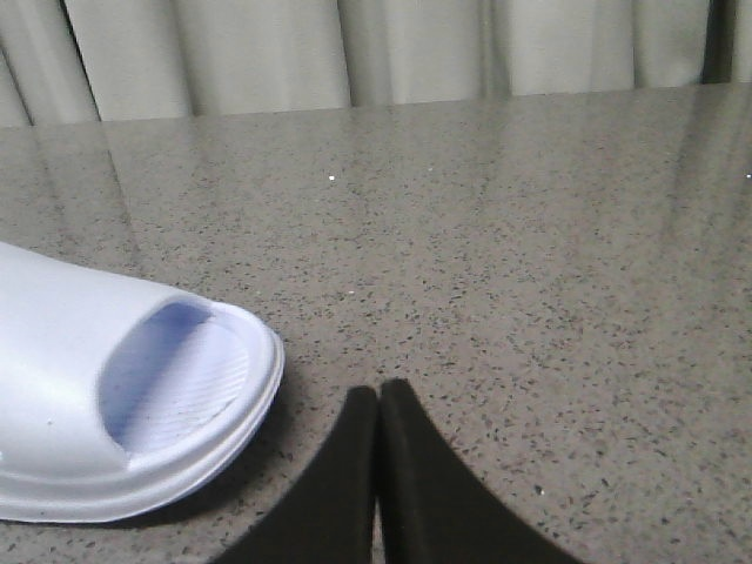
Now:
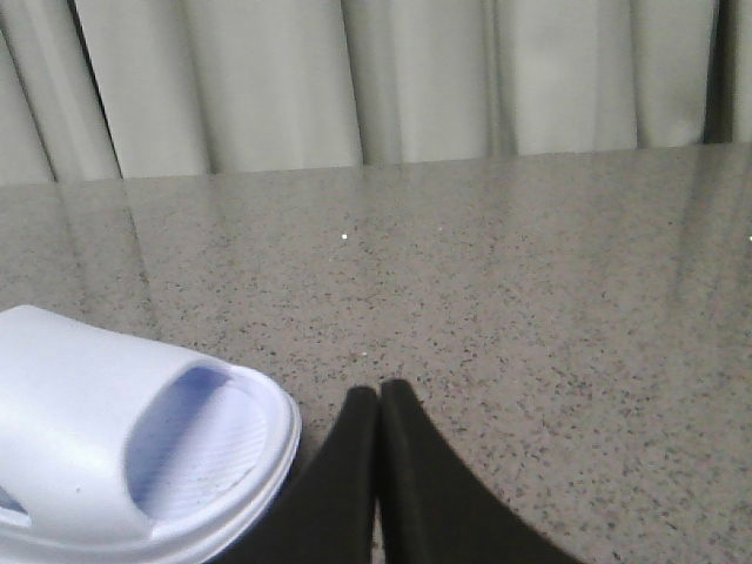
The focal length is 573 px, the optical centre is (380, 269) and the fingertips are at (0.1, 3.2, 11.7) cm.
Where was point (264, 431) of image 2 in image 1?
[246, 365]
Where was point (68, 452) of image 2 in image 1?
[39, 387]
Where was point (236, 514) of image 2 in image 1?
[216, 446]
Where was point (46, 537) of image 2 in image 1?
[18, 470]
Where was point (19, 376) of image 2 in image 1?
out of view
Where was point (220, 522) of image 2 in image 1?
[199, 454]
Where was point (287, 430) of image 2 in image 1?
[269, 364]
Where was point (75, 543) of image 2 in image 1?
[49, 476]
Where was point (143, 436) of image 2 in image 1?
[121, 372]
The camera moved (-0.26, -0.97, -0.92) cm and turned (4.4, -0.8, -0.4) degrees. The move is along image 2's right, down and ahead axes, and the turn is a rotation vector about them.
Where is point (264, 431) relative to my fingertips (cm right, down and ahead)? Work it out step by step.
In image 1: (246, 365)
Lens distortion: small
Without the rotation = (246, 365) rotated by (-4.4, 0.8, 0.4) degrees = (252, 410)
Parallax in y = 410 - 431 = -21 px
Pixels from centre = 410 - 269 = 141 px
Depth = (focal length × move down - pixels from centre × move ahead) / parallax = (573 × (-0.97) - 141 × (-0.92)) / (-21) = (-555.81 - (-129.72)) / (-21) = -426.09 / (-21) = 20.3 cm
Right of the camera = (x - centre x) × depth / focal length = (264 - 380) × 20.3 / 573 = -4.1 cm
Down from the camera = (y - centre y) × depth / focal length = (431 - 269) × 20.3 / 573 = 5.7 cm
Offset = (right, down, depth) - fingertips = (-4.1, 5.7, 20.3) - (0.1, 3.2, 11.7) = (-4.2, 2.5, 8.6) cm
Between the fingers? no
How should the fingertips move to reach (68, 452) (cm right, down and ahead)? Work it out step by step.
In image 1: (39, 387)
Lens distortion: small
Without the rotation = (39, 387) rotated by (-4.4, 0.8, 0.4) degrees = (42, 430)
Parallax in x = 42 - 68 = -26 px
Pixels from centre = 42 - 380 = -338 px
Depth = (focal length × move right - pixels from centre × move ahead) / parallax = (573 × (-0.26) - (-338) × (-0.92)) / (-26) = (-148.98 - 310.96) / (-26) = -459.94 / (-26) = 17.7 cm
Right of the camera = (x - centre x) × depth / focal length = (68 - 380) × 17.7 / 573 = -9.6 cm
Down from the camera = (y - centre y) × depth / focal length = (452 - 269) × 17.7 / 573 = 5.7 cm
Offset = (right, down, depth) - fingertips = (-9.6, 5.7, 17.7) - (0.1, 3.2, 11.7) = (-9.7, 2.5, 6.0) cm
Between the fingers? no
